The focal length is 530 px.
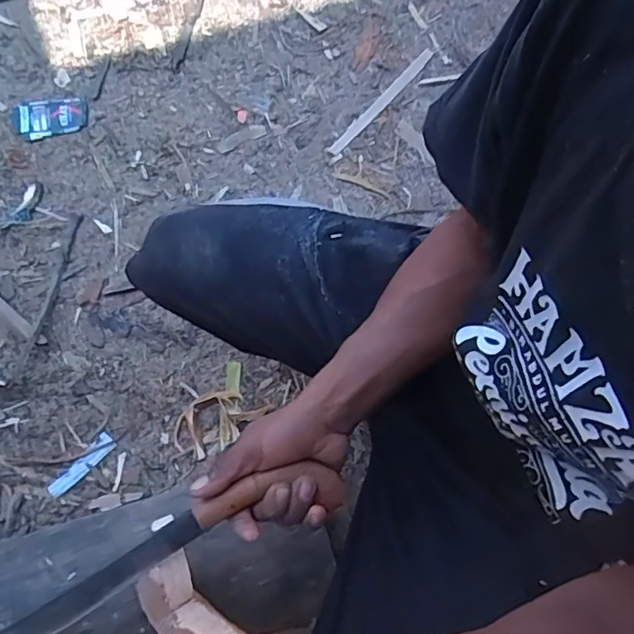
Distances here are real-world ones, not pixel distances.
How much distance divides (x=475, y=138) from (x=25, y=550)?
65.4 centimetres

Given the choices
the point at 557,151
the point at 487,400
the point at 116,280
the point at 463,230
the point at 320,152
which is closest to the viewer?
the point at 557,151

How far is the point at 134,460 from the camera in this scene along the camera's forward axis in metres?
0.740

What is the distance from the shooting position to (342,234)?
20.75 inches

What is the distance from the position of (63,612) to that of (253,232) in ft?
1.161

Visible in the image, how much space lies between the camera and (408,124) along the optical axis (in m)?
0.911

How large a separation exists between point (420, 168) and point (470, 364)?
0.555m

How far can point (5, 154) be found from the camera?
84.0cm

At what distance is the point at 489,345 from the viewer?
399mm

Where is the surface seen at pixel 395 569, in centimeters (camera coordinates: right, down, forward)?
(7.4, 23.7, 49.3)

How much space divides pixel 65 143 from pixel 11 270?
0.230 metres

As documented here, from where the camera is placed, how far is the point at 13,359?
0.759 m

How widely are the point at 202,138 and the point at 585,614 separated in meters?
0.814

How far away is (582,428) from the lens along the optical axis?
0.310m

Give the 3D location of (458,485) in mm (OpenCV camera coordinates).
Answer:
(137, 164, 511)

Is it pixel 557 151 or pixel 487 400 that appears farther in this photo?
pixel 487 400

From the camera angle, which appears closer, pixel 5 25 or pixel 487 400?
pixel 487 400

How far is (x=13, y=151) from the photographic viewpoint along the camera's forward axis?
0.843 m

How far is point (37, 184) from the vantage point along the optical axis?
0.837 m

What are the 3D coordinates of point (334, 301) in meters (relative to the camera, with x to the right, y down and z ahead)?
(0.017, -0.016, 0.519)

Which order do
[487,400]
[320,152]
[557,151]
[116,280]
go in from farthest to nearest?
[320,152], [116,280], [487,400], [557,151]

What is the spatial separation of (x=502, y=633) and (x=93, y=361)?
0.663 m
